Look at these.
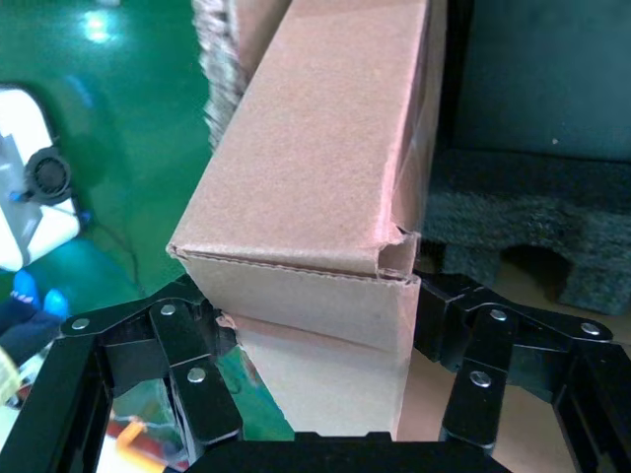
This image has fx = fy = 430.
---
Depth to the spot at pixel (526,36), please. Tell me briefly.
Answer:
Somewhere near 32.3 centimetres.
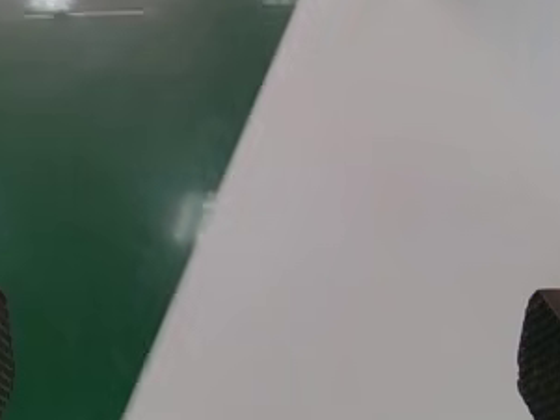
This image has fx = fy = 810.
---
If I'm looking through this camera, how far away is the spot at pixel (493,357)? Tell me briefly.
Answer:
Approximately 56.0 centimetres.
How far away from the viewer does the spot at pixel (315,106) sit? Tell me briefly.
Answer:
Approximately 71.3 centimetres.
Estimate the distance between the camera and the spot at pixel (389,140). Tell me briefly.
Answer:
68.0 centimetres or so.
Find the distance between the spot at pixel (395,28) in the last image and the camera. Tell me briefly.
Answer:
Looks like 75.0 centimetres.
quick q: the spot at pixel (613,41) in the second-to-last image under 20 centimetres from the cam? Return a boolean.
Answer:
False
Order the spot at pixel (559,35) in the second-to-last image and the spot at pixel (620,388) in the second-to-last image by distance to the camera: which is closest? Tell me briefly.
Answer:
Closer: the spot at pixel (620,388) in the second-to-last image
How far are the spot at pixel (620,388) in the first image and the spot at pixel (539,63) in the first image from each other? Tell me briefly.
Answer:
My estimate is 30.2 centimetres.
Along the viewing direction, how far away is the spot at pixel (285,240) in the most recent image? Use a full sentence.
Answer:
The spot at pixel (285,240) in the most recent image sits about 63.9 centimetres away.
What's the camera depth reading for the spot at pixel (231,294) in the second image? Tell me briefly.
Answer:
Approximately 61.7 centimetres.
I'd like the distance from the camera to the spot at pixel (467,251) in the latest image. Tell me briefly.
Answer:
That's 60.9 centimetres.
